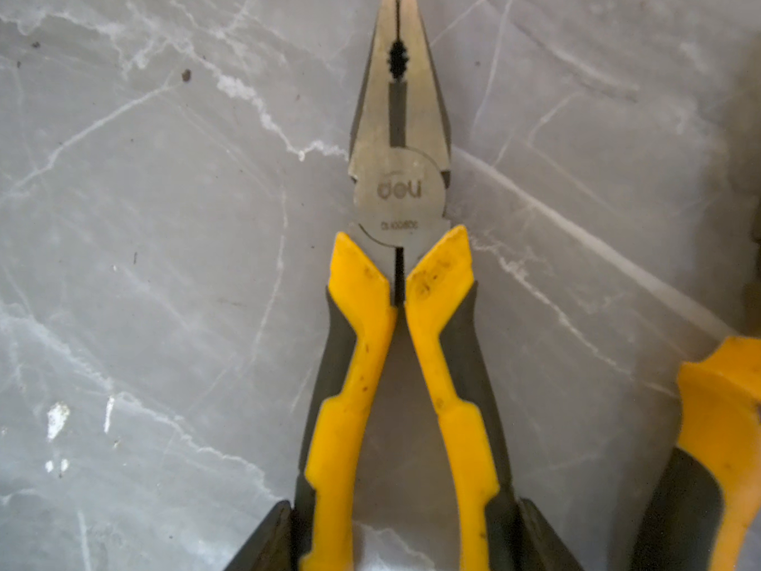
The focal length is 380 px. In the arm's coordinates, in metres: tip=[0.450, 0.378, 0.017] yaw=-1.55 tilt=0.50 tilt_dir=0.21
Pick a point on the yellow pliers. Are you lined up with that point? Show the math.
Yellow pliers: pixel (399, 190)
Spot straight below the gripper: (399, 510)
Error right in the picture ≈ 0.002 m
Error up in the picture ≈ 0.076 m
Picture right, in the arm's axes = (cos(yaw), sin(yaw)) = (cos(-1.55), sin(-1.55)) = (0.021, -1.000)
Picture up, in the arm's axes = (-sin(yaw), cos(yaw)) = (1.000, 0.021)
Move = error right × picture right + error up × picture up = 0.002 × (0.021, -1.000) + 0.076 × (1.000, 0.021) = (0.076, 0.000) m
Target = tip + move = (0.450, 0.378) + (0.076, 0.000) = (0.526, 0.378) m
Distance to move = √(0.076² + 0.000²) = 0.076 m
Lined up (within 0.02 m)? 0.076 ≥ 0.02, so no
